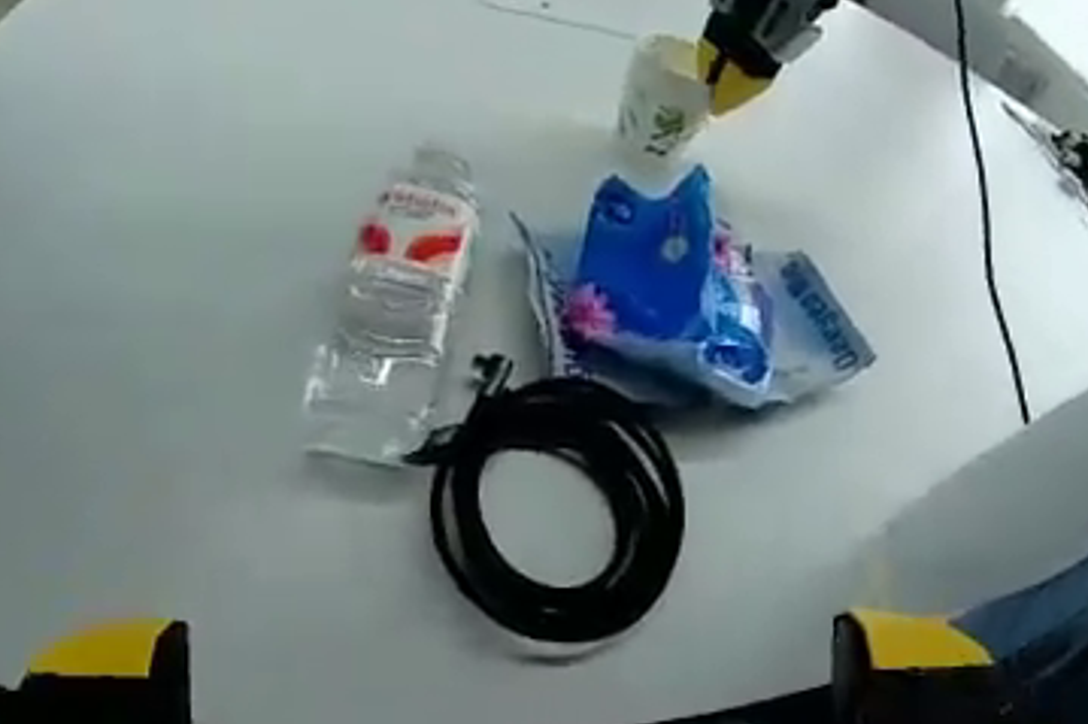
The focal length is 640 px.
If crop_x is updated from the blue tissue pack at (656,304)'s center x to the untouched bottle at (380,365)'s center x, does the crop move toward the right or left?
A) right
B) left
B
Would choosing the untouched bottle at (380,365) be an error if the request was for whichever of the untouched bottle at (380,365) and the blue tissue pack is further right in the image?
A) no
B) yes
B
